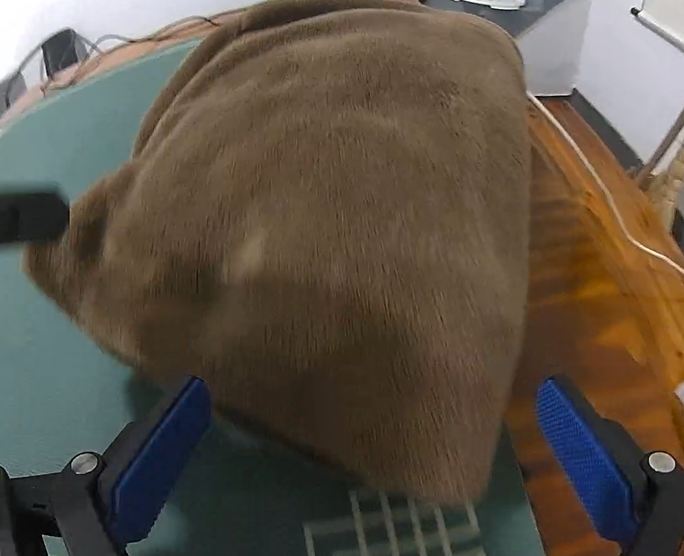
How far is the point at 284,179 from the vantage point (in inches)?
5.16

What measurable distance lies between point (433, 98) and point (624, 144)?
133.3 centimetres

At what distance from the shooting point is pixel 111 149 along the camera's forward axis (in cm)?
32.6

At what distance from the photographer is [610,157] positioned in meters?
0.70

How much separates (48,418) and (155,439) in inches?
7.02

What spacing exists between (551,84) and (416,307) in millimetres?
1597

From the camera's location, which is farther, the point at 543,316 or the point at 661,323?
the point at 661,323

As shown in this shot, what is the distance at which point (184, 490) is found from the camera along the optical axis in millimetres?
161

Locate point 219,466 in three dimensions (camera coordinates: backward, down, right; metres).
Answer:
(-0.168, 0.089, -0.059)

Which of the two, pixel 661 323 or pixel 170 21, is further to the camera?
pixel 170 21

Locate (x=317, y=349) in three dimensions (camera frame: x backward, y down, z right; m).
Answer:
(-0.117, 0.021, -0.008)

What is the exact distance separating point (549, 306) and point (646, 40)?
121.7 cm

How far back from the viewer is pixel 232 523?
0.495 feet

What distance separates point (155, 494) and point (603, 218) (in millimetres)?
754

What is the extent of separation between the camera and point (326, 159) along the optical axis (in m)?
0.13

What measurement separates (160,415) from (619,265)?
67.4cm

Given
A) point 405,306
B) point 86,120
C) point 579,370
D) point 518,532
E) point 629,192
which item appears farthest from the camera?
point 629,192

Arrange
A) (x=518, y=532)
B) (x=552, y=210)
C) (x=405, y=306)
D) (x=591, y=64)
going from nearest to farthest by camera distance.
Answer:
(x=405, y=306) → (x=518, y=532) → (x=552, y=210) → (x=591, y=64)

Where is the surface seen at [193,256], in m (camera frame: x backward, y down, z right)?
(-0.134, -0.007, -0.053)

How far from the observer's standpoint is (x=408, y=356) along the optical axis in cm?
11.0

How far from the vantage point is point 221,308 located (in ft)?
0.42

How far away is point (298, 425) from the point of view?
121 mm
